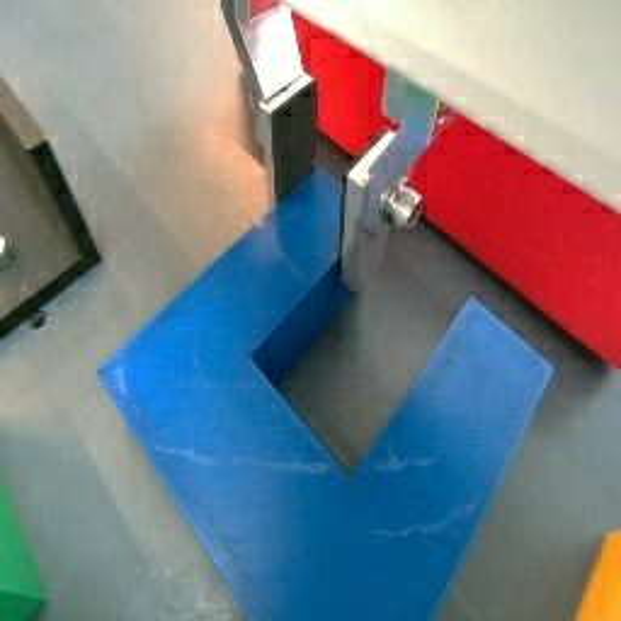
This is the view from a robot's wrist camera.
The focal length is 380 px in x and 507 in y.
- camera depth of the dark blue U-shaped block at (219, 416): 4.3 in
